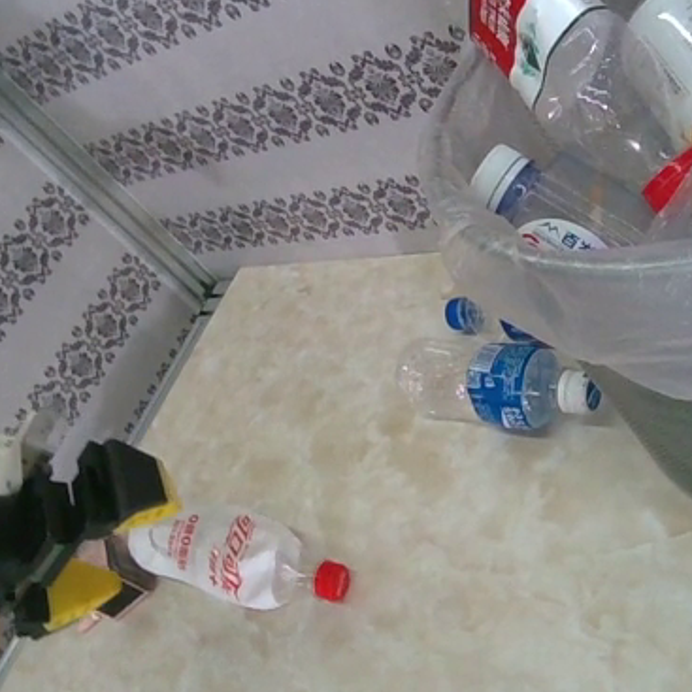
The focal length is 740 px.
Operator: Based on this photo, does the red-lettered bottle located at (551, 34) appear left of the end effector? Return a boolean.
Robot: False
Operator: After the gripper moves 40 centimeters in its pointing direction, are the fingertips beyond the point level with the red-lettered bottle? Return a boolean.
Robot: True
